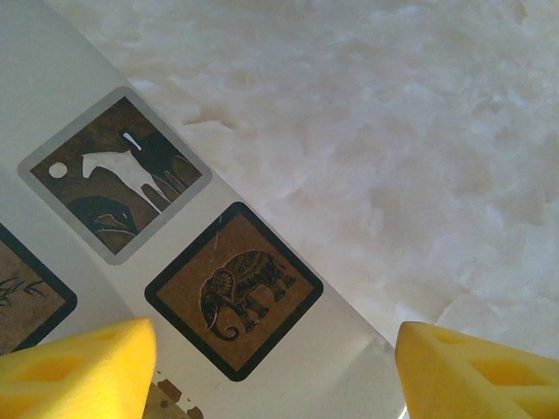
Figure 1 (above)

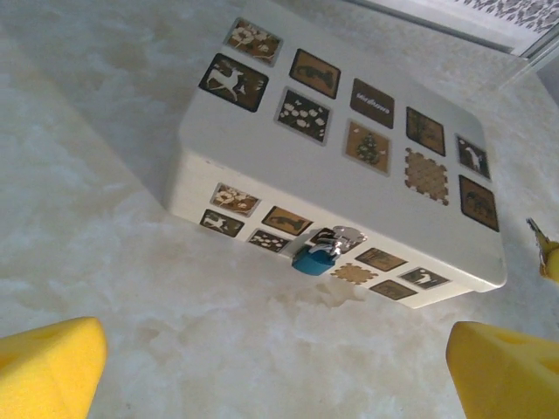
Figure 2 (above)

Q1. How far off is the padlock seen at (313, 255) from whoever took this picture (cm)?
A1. 25 cm

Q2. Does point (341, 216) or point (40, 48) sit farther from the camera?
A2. point (40, 48)

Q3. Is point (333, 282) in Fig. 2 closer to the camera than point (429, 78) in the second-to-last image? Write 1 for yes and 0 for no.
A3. 0

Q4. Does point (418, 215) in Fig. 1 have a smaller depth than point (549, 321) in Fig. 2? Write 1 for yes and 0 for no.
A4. 1

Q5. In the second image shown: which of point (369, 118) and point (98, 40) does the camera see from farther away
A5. point (98, 40)

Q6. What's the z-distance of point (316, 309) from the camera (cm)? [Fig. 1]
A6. 10 cm

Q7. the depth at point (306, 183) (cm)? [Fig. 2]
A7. 21 cm

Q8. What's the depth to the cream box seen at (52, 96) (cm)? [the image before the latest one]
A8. 10 cm

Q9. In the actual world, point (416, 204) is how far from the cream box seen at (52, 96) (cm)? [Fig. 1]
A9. 19 cm

